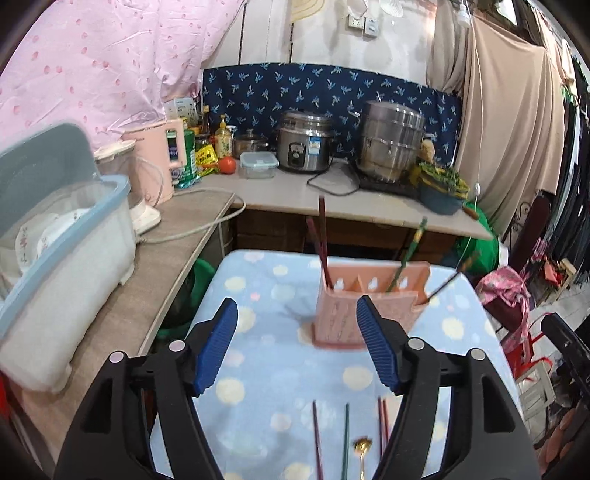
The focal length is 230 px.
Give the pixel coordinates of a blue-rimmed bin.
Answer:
(66, 265)

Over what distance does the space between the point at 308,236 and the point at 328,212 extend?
220 mm

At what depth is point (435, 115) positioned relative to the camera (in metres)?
0.925

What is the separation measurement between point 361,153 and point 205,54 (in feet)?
3.064

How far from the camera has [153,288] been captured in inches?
13.73

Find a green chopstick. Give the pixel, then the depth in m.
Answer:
[408,253], 0.326 m

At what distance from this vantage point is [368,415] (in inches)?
10.09

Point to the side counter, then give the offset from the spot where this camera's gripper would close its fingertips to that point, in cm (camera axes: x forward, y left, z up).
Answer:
(122, 314), offset (15.8, 29.5, -9.3)

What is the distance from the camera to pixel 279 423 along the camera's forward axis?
0.246m

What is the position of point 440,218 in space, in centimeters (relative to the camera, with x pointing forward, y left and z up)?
(76.9, -57.4, 8.2)

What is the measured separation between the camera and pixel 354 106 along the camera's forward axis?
0.998 metres

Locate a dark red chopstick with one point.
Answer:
(317, 436)

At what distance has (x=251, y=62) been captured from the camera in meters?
0.961

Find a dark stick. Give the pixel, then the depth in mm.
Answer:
(451, 278), 295 mm

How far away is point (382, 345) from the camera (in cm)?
7.8

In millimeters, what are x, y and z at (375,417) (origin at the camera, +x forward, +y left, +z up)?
(252, -122, -272)

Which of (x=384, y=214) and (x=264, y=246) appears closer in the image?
(x=384, y=214)

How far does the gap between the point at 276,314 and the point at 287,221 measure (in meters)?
0.496

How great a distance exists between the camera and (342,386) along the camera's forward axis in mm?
300

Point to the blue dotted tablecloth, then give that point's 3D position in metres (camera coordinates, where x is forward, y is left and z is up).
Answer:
[280,373], at (0.318, 0.025, -0.214)

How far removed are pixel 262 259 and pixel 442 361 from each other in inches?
19.76

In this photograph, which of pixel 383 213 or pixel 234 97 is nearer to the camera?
pixel 383 213

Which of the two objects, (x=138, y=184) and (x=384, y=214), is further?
(x=384, y=214)
